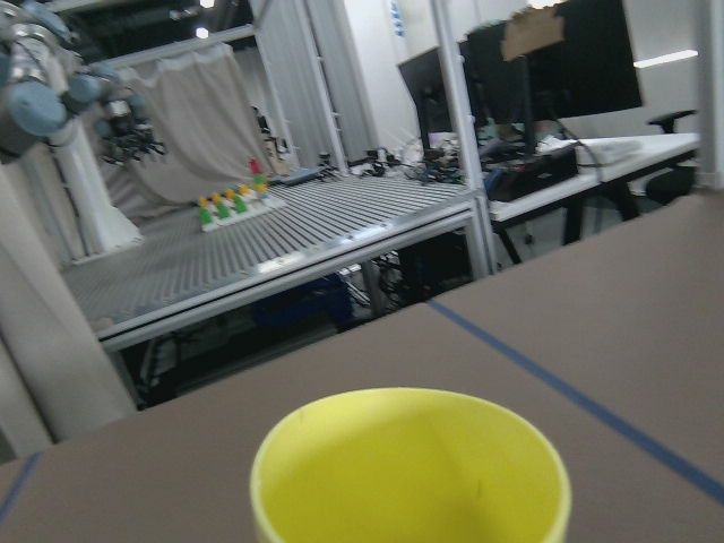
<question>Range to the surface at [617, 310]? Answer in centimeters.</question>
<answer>roughly 47.6 centimeters</answer>
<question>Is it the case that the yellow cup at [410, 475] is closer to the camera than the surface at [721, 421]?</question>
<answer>yep</answer>
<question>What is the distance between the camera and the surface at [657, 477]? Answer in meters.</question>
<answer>roughly 0.283 meters</answer>
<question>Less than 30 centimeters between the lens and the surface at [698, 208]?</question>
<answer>nope</answer>
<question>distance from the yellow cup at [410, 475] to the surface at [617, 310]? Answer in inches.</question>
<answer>roughly 15.1 inches</answer>
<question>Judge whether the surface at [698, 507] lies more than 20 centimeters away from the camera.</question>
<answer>yep</answer>
